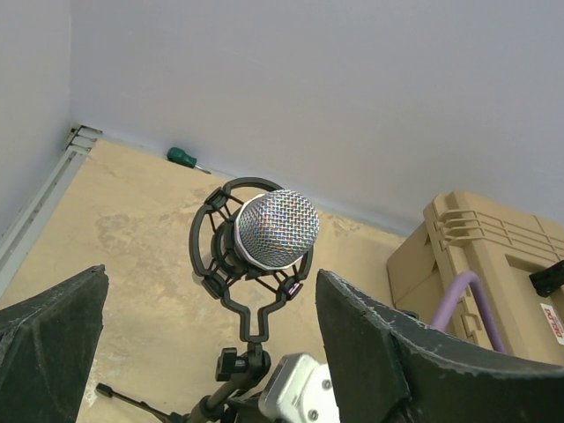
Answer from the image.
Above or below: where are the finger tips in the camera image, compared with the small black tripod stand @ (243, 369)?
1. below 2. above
2
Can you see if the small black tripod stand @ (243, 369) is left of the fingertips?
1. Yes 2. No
2
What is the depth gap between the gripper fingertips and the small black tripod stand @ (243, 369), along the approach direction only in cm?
0.8 cm.
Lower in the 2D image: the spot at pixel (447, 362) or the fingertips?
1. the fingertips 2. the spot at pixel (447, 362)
2
